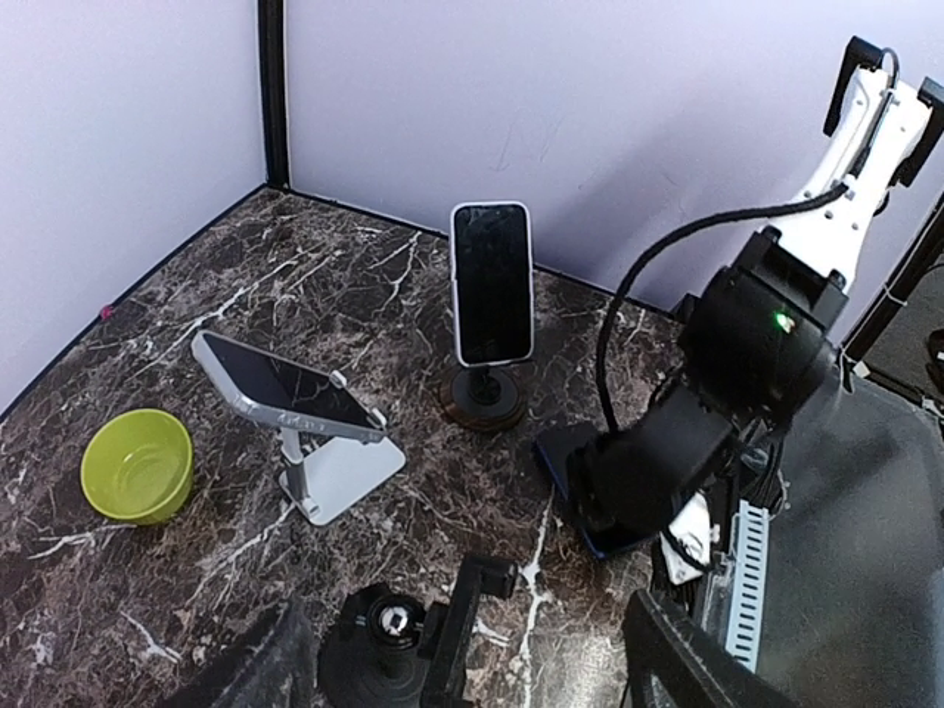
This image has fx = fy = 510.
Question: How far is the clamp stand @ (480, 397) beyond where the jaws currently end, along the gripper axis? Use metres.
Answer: 0.400 m

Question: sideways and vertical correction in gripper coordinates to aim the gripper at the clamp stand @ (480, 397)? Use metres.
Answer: 0.016 m right, 0.165 m down

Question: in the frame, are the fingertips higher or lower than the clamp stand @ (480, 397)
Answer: lower

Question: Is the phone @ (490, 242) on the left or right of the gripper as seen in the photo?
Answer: right

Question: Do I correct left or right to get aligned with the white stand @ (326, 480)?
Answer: left

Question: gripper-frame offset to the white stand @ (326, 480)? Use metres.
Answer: 0.126 m left, 0.196 m down, 0.295 m forward

